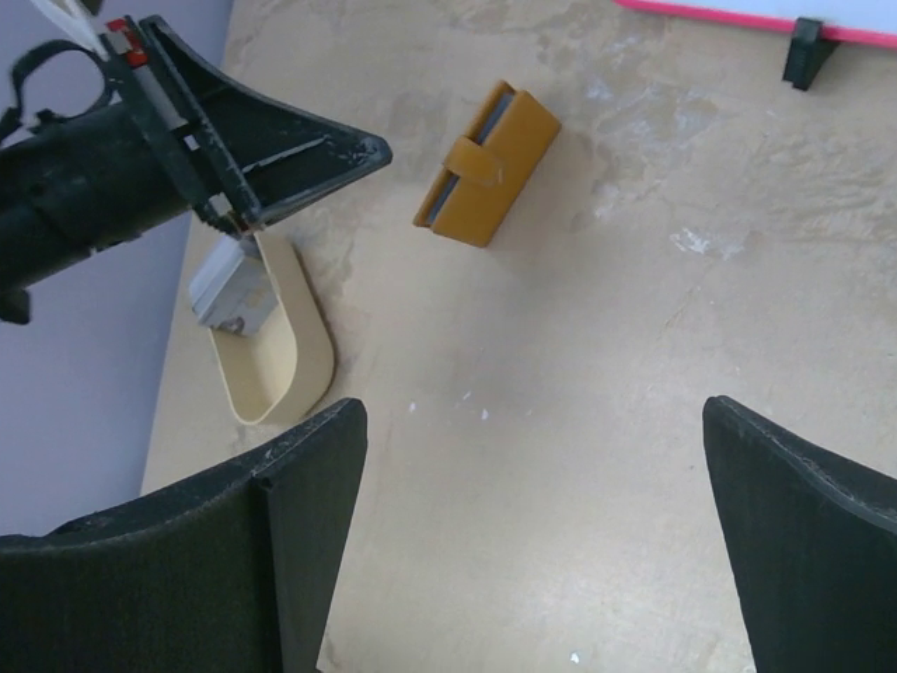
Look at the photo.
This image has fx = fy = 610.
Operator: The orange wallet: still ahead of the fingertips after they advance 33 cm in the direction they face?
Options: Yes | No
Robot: No
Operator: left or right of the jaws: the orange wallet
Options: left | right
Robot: left
